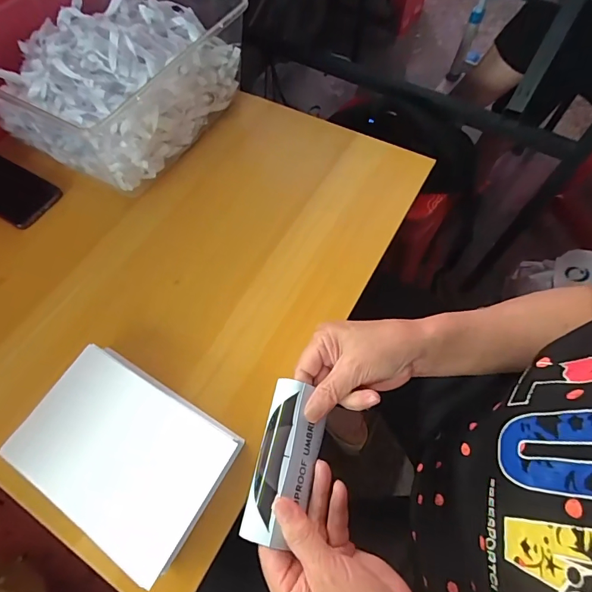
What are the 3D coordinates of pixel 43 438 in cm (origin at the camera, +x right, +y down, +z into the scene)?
(-23.6, 13.2, 36.5)

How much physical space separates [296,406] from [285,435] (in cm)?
2.4

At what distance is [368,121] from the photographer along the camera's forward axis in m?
0.72

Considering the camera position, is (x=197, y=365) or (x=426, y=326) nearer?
(x=426, y=326)

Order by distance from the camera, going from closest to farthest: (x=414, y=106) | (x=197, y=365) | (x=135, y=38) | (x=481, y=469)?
(x=481, y=469), (x=197, y=365), (x=135, y=38), (x=414, y=106)

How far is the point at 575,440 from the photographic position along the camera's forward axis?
237 millimetres

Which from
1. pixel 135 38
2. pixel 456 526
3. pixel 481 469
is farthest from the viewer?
pixel 135 38

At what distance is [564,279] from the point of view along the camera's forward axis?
2.988ft

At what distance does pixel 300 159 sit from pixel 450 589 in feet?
1.67

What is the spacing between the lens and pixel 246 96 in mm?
601

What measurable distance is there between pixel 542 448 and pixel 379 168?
40.9cm

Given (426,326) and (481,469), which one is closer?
(481,469)

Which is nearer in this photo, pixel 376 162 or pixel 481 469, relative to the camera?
pixel 481 469

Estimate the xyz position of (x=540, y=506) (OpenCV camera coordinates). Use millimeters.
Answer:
(143, 123, 245)

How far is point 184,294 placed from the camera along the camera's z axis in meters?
0.46

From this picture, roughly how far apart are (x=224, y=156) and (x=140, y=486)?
0.43m

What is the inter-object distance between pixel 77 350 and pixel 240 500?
0.25m

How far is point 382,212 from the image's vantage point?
1.737 feet

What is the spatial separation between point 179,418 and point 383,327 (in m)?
0.20

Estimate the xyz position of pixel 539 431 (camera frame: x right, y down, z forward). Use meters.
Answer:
(0.152, 0.084, 0.260)

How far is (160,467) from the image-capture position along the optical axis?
1.154ft

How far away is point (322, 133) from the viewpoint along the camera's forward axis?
1.910 feet

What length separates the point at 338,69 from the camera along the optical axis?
0.78 m
